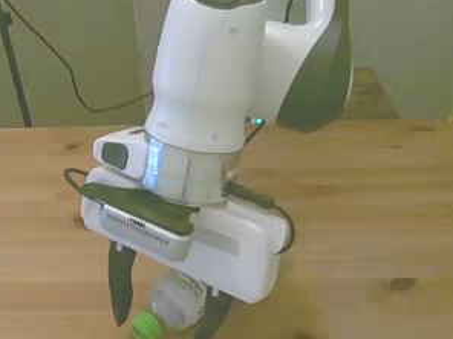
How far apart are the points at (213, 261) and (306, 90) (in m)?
0.173
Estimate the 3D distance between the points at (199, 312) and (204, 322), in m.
0.011
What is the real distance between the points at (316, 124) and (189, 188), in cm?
14.1
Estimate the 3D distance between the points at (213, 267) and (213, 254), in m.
0.013
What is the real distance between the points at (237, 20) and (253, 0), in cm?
2.5
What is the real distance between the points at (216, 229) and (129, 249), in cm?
10.8
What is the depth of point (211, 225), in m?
0.514
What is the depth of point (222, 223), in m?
0.507
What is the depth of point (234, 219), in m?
0.501
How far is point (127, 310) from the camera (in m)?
0.622
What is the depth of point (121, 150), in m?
0.524
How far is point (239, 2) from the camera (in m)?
0.453
